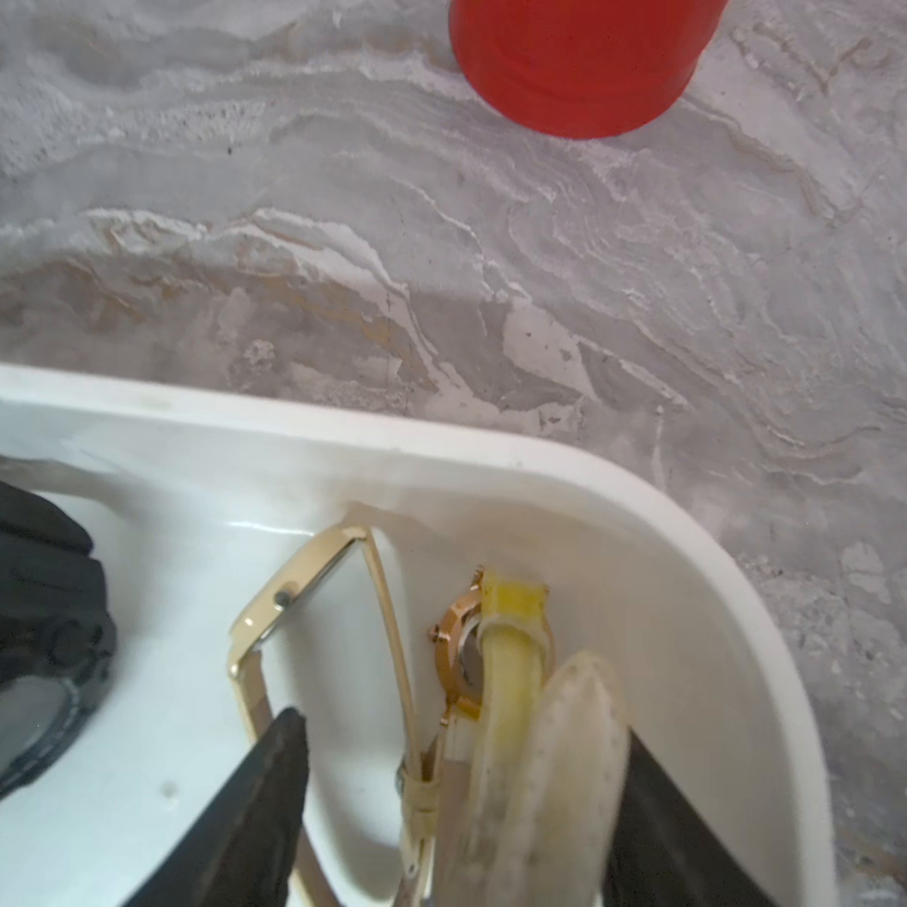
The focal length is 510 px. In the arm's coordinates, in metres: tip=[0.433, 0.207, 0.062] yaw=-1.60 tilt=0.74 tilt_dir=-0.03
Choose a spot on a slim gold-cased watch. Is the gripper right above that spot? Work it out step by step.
Slim gold-cased watch: at (303, 571)
Spot straight below the gripper: (454, 704)
Offset right in the picture: about -0.037 m
Offset up in the picture: about 0.029 m
Picture right, in the arm's axes = (cos(yaw), sin(yaw)) = (cos(-1.60), sin(-1.60)) = (-0.029, -1.000)
Picture up, in the arm's axes = (-sin(yaw), cos(yaw)) = (1.000, -0.029)
Move = offset right * picture right + offset up * picture up = -0.037 * (-0.029, -1.000) + 0.029 * (1.000, -0.029) = (0.030, 0.036) m
New position = tip + move = (0.433, 0.207) + (0.030, 0.036) = (0.463, 0.243) m
Distance to move = sqrt(0.030^2 + 0.036^2) = 0.047 m
Lined up (within 0.02 m)? 0.047 >= 0.02, so no
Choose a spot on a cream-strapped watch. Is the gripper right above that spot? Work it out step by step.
Cream-strapped watch: at (539, 746)
Spot straight below the gripper: (454, 704)
Offset right in the picture: about 0.012 m
Offset up in the picture: about 0.005 m (measured parallel to the ground, though from here the point appears below the landing spot)
Picture right, in the arm's axes = (cos(yaw), sin(yaw)) = (cos(-1.60), sin(-1.60)) = (-0.029, -1.000)
Picture up, in the arm's axes = (-sin(yaw), cos(yaw)) = (1.000, -0.029)
Move = offset right * picture right + offset up * picture up = 0.012 * (-0.029, -1.000) + 0.005 * (1.000, -0.029) = (0.005, -0.012) m
New position = tip + move = (0.433, 0.207) + (0.005, -0.012) = (0.438, 0.195) m
Distance to move = sqrt(0.005^2 + (-0.012)^2) = 0.013 m
Lined up (within 0.02 m)? 0.013 < 0.02, so yes
